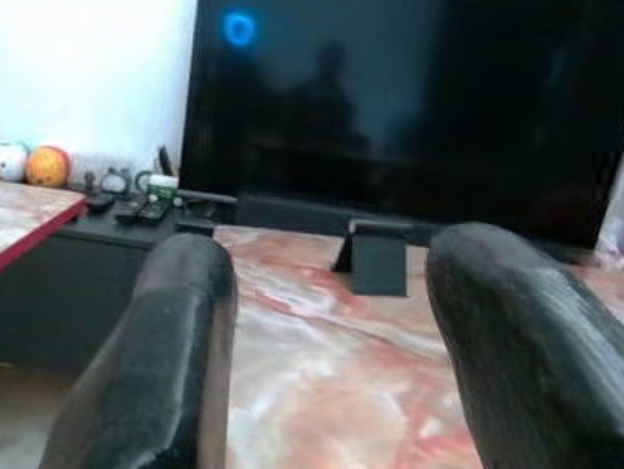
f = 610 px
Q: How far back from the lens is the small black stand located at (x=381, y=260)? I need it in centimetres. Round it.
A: The camera is 67cm from the small black stand located at (x=381, y=260).
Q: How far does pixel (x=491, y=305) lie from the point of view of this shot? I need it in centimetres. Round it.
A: Its depth is about 8cm.
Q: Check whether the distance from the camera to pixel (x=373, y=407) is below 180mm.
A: no
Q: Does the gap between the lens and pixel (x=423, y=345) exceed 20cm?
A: yes
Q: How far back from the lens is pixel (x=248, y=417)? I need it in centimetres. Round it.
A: Approximately 40cm.
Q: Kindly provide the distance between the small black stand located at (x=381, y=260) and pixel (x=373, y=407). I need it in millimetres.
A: 255mm
